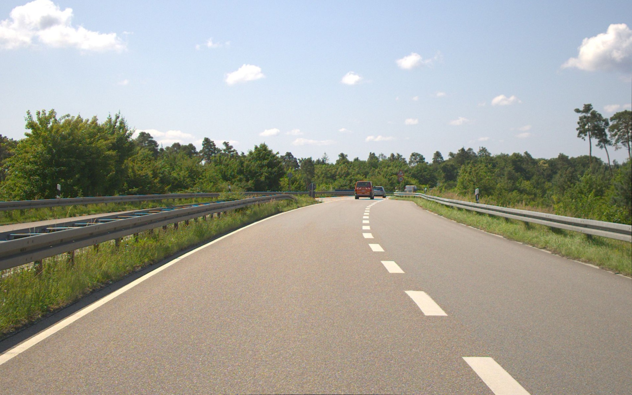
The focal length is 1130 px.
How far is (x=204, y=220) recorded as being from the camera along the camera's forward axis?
32.7 metres

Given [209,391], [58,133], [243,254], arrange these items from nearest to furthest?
[209,391] < [243,254] < [58,133]

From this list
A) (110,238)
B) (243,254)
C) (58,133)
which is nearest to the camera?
(110,238)

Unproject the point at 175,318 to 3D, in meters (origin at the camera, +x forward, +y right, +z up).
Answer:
(12.61, -1.54, -1.38)

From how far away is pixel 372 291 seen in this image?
1584 centimetres

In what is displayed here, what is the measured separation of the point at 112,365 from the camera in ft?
30.5

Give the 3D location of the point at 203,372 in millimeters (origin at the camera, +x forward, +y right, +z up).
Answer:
(9073, -891, -1428)

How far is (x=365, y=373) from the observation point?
9.03 metres

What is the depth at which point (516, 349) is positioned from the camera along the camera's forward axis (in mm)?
10469

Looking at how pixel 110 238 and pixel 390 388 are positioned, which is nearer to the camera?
pixel 390 388

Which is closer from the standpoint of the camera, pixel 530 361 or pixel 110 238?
pixel 530 361

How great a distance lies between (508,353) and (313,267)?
32.4ft

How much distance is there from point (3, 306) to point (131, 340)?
68.5 inches

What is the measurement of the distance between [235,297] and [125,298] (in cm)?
143

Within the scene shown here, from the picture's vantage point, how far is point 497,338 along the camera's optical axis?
11.2m

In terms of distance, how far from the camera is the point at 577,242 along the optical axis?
25173 millimetres

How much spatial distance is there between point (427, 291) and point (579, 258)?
8.26 meters

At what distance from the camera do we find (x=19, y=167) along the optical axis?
199ft

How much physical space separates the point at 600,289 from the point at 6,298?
29.2 ft

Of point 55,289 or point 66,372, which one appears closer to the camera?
point 66,372

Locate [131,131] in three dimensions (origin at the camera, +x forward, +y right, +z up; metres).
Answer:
(67.97, -10.97, 3.70)

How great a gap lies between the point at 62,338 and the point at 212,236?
17.8m

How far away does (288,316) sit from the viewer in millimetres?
12797
